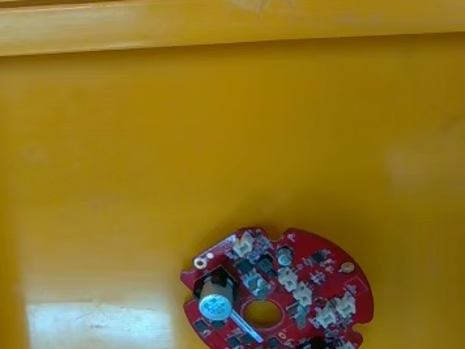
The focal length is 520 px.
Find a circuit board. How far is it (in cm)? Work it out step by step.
Pixel: (278, 302)
Edges: (191, 324), (364, 277)
Size in the image = √((364 − 191)² + (324 − 277)²) = 179 px
Actual size ≈ 9.0 cm
Depth = focal length × actual size / size in the image = 520 × 9.0 / 179 = 26.1 cm
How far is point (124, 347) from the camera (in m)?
0.276
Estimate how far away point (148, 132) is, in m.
0.239
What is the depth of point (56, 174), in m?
0.247
